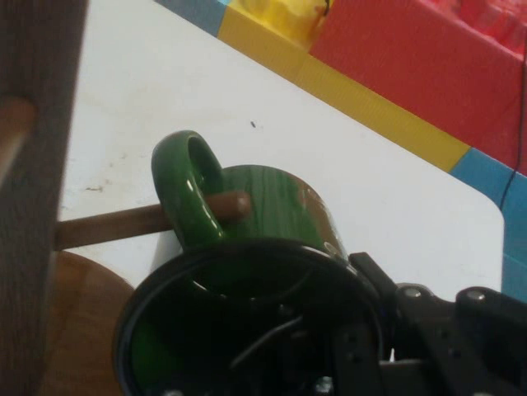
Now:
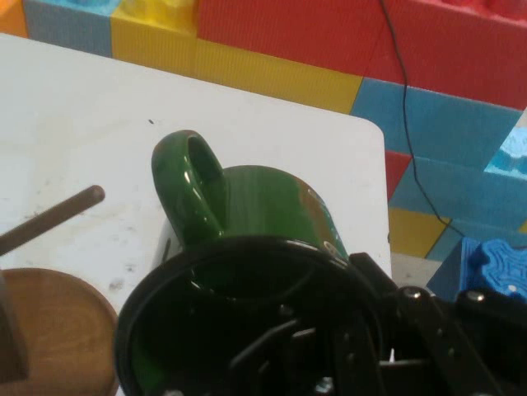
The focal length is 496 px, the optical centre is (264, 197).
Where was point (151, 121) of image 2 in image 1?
[253, 124]
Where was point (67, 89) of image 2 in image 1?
[173, 61]
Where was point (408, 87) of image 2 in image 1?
[517, 172]
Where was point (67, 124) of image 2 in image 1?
[162, 99]
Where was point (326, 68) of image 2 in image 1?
[434, 126]
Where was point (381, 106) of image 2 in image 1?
[478, 184]
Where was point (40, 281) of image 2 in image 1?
[85, 273]
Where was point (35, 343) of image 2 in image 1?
[56, 352]
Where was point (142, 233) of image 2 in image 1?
hidden
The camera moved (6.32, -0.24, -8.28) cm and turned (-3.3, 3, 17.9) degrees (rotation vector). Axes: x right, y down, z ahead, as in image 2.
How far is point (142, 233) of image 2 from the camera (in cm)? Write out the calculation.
Match in image 1: hidden, so can't triangulate
Depth ≈ 44.6 cm
